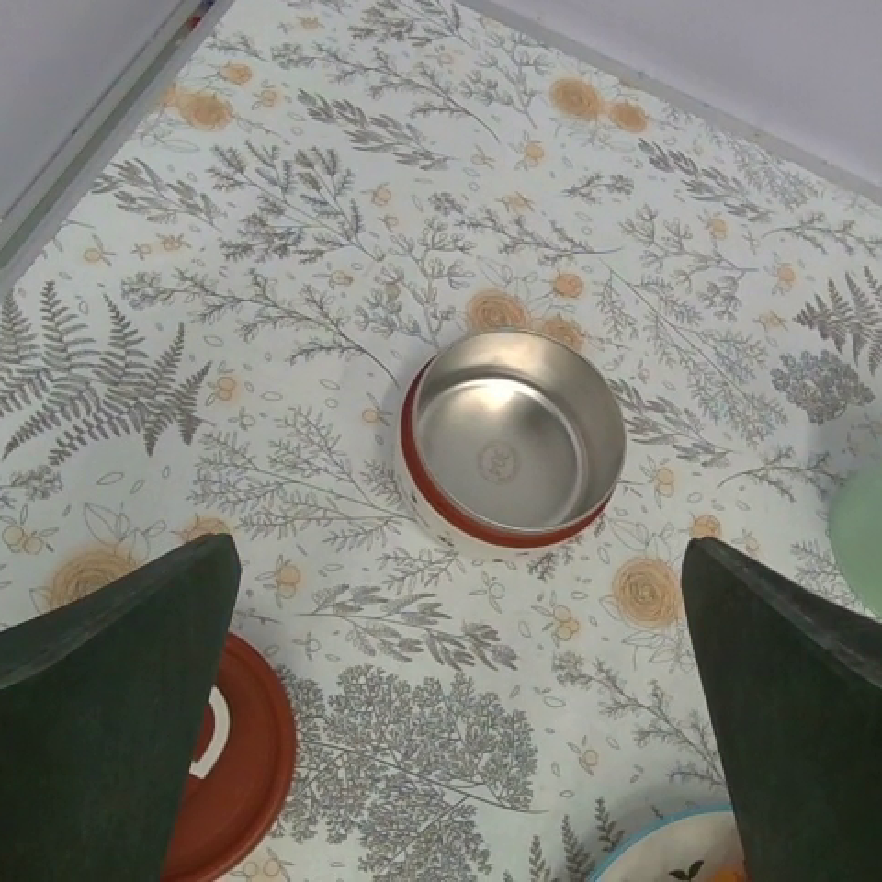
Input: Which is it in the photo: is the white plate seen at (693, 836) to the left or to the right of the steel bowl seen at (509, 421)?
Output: Right.
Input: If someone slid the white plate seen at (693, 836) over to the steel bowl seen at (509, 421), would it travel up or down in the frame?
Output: Up.
